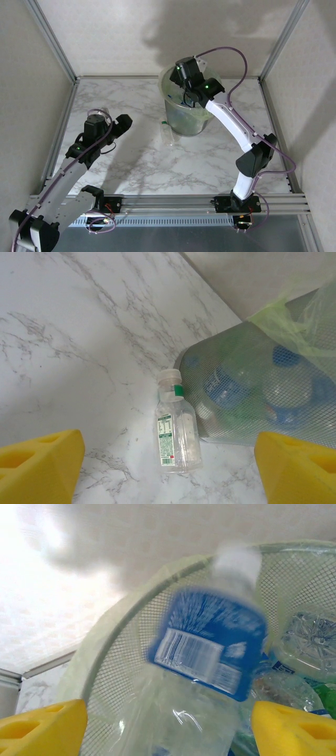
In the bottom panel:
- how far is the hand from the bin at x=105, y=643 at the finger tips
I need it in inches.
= 4.5
